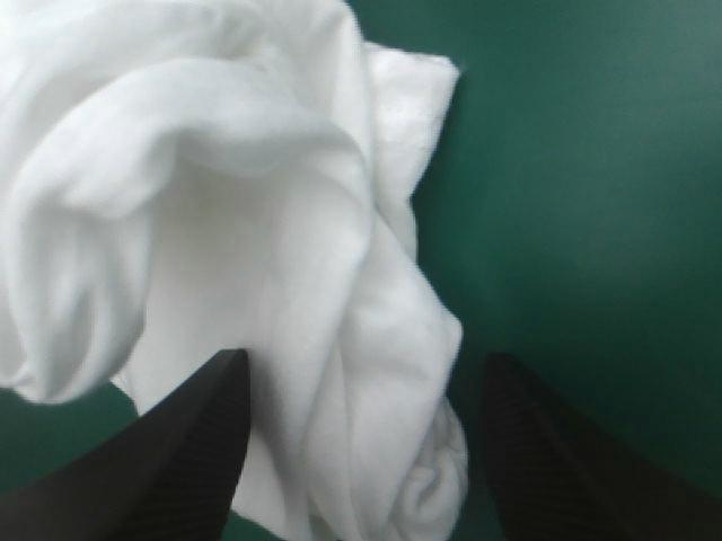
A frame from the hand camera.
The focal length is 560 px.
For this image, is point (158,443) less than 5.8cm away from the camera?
no

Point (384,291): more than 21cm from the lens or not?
no

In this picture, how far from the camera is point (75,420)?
22.5cm

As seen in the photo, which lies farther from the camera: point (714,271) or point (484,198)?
point (484,198)

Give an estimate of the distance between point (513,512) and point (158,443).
6.3cm

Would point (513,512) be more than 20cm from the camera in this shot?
no

